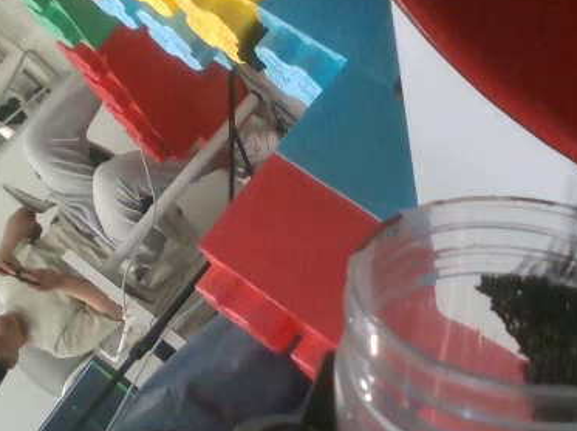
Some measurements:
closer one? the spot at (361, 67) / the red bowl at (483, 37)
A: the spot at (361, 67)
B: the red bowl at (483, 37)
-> B
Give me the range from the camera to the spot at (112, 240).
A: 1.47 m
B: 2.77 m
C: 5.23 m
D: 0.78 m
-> B
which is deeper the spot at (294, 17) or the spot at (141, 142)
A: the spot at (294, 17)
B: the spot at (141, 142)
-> B
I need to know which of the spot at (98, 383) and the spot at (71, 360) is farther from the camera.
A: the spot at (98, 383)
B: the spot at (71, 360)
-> B
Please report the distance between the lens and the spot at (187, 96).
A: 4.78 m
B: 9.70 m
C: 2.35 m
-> C
